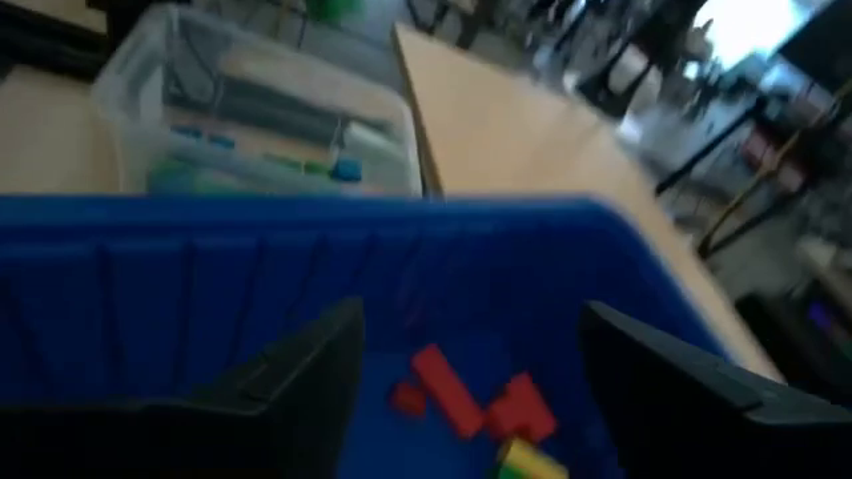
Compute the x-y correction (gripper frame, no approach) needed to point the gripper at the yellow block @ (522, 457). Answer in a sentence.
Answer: In the plane perpendicular to the gripper's axis, the tool must move to align with the yellow block @ (522, 457) by 7.2 centimeters right and 26.1 centimeters down.
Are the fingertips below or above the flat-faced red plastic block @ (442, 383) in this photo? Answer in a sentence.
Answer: The fingertips appear above the flat-faced red plastic block @ (442, 383) in the photo.
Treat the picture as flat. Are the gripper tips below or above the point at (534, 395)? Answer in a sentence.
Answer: In the picture, the gripper tips are above the point at (534, 395).
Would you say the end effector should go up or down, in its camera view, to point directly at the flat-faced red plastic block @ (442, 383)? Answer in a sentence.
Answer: Seen from the hand camera, aiming at the flat-faced red plastic block @ (442, 383) calls for a shift down.
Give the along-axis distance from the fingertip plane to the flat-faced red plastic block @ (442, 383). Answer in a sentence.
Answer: Only counting the approach direction, the flat-faced red plastic block @ (442, 383) is forward of the fingertip plane by 24.4 centimeters.
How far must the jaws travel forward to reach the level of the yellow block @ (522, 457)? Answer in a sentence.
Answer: Ignoring sideways offset, the yellow block @ (522, 457) is ahead of the fingertips along the tool axis by 19.6 centimeters.
